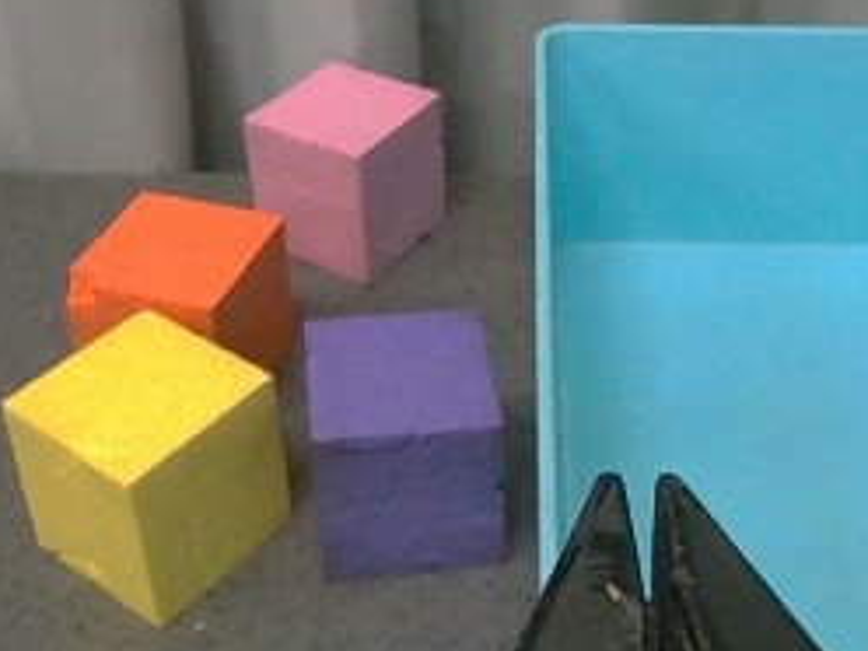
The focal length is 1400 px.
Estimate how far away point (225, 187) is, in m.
0.646
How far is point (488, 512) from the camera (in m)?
0.434
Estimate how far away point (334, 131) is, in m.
0.566
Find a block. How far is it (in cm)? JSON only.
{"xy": [148, 442], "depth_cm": 40.5}
